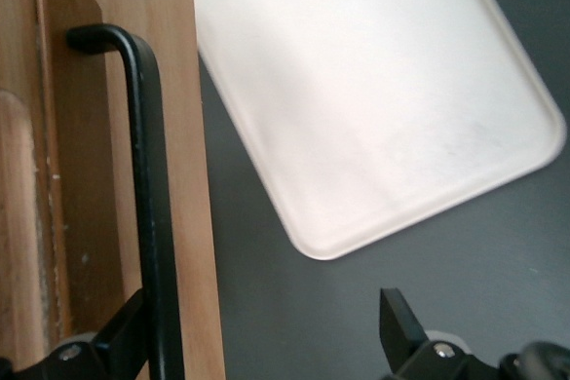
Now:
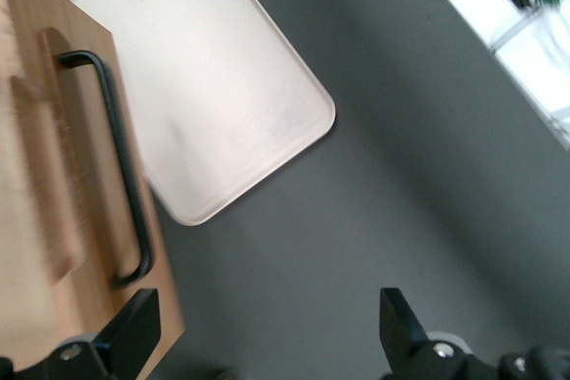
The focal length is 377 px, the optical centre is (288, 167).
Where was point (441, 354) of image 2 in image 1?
on the gripper
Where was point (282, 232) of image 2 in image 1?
[439, 295]
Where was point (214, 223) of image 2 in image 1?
[347, 262]
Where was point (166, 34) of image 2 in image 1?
out of view
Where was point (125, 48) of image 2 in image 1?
[260, 9]
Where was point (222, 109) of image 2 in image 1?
[381, 108]
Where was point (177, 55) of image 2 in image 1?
[329, 24]
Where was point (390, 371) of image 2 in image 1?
on the gripper
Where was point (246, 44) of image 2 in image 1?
[431, 17]
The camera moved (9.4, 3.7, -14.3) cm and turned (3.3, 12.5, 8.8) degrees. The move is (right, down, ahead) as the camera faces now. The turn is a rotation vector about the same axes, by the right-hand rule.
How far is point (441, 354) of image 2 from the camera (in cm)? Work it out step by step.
In image 1: it moves with the camera, so can't triangulate
Depth by eye ≈ 9.3 cm
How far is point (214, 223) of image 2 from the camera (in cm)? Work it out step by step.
In image 1: (347, 262)
Lens distortion: small
Corrected for the turn = (347, 262) rotated by (-3.3, -12.5, -8.8) degrees = (280, 280)
Parallax in x = 280 - 214 = 66 px
Pixels from centre = 280 - 288 = -8 px
Depth = (focal length × move right - pixels from centre × move ahead) / parallax = (377 × 9.4 - (-8) × (-14.3)) / 66 = (3543.8 - 114.4) / 66 = 3429.4 / 66 = 52.0 cm
